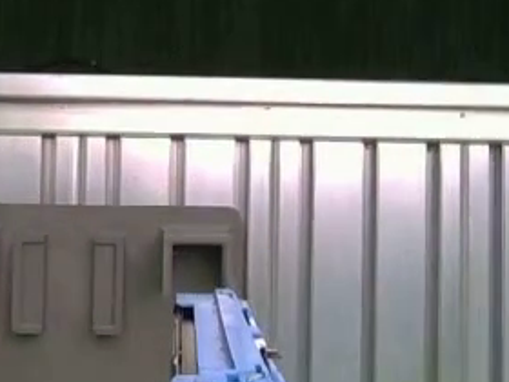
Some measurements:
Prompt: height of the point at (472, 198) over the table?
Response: 0.0 in

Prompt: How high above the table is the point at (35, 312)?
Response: 0.7 in

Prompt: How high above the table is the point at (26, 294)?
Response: 0.6 in

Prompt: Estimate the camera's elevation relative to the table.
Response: 17.3 in

